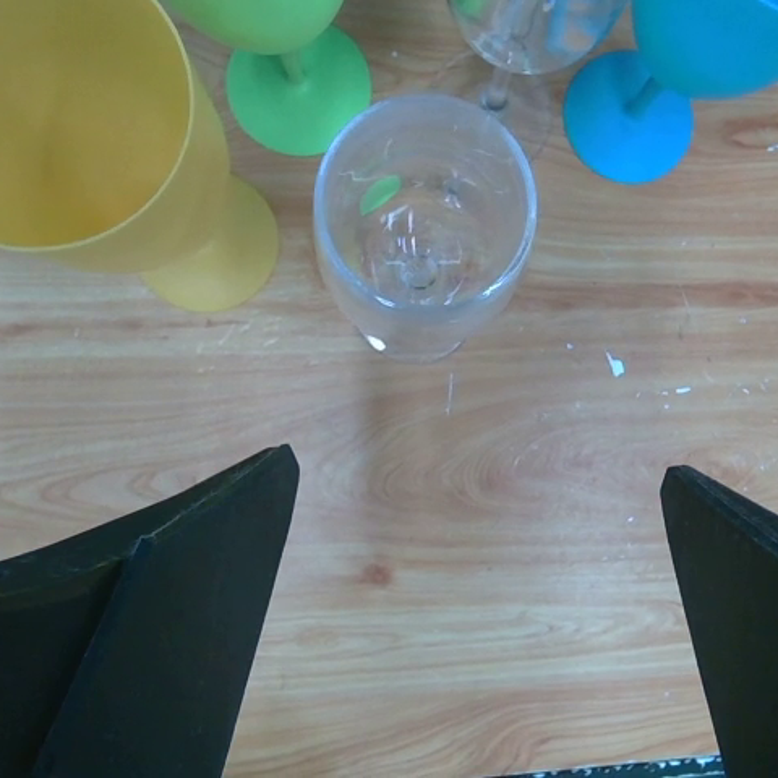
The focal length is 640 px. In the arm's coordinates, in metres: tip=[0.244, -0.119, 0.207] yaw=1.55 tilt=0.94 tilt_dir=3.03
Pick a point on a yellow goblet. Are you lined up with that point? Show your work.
Yellow goblet: pixel (89, 153)
Where the gripper would land if lowered straight down: (434, 449)
Error right in the picture ≈ -0.139 m
Error up in the picture ≈ 0.111 m
Picture right, in the arm's axes = (cos(yaw), sin(yaw)) = (cos(1.55), sin(1.55)) = (0.021, 1.000)
Picture up, in the arm's axes = (-sin(yaw), cos(yaw)) = (-1.000, 0.021)
Move = error right × picture right + error up × picture up = -0.139 × (0.021, 1.000) + 0.111 × (-1.000, 0.021) = (-0.114, -0.137) m
Goal = tip + move = (0.244, -0.119) + (-0.114, -0.137) = (0.130, -0.256) m
Length of the move = √((-0.114)² + (-0.137)²) = 0.178 m
Lined up (within 0.02 m)? 0.178 ≥ 0.02, so no
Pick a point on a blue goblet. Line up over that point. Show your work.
Blue goblet: pixel (705, 49)
Where the gripper would land if lowered straight down: (434, 449)
Error right in the picture ≈ 0.085 m
Error up in the picture ≈ 0.148 m
Picture right, in the arm's axes = (cos(yaw), sin(yaw)) = (cos(1.55), sin(1.55)) = (0.021, 1.000)
Picture up, in the arm's axes = (-sin(yaw), cos(yaw)) = (-1.000, 0.021)
Move = error right × picture right + error up × picture up = 0.085 × (0.021, 1.000) + 0.148 × (-1.000, 0.021) = (-0.146, 0.088) m
Goal = tip + move = (0.244, -0.119) + (-0.146, 0.088) = (0.098, -0.031) m
Length of the move = √((-0.146)² + 0.088²) = 0.170 m
Lined up before the move (within 0.02 m)? 0.170 ≥ 0.02, so no
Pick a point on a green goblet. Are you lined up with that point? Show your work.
Green goblet: pixel (299, 81)
Where the gripper would land if lowered straight down: (434, 449)
Error right in the picture ≈ -0.077 m
Error up in the picture ≈ 0.187 m
Picture right, in the arm's axes = (cos(yaw), sin(yaw)) = (cos(1.55), sin(1.55)) = (0.021, 1.000)
Picture up, in the arm's axes = (-sin(yaw), cos(yaw)) = (-1.000, 0.021)
Move = error right × picture right + error up × picture up = -0.077 × (0.021, 1.000) + 0.187 × (-1.000, 0.021) = (-0.189, -0.073) m
Goal = tip + move = (0.244, -0.119) + (-0.189, -0.073) = (0.055, -0.192) m
Length of the move = √((-0.189)² + (-0.073)²) = 0.203 m
Lined up (within 0.02 m)? 0.203 ≥ 0.02, so no
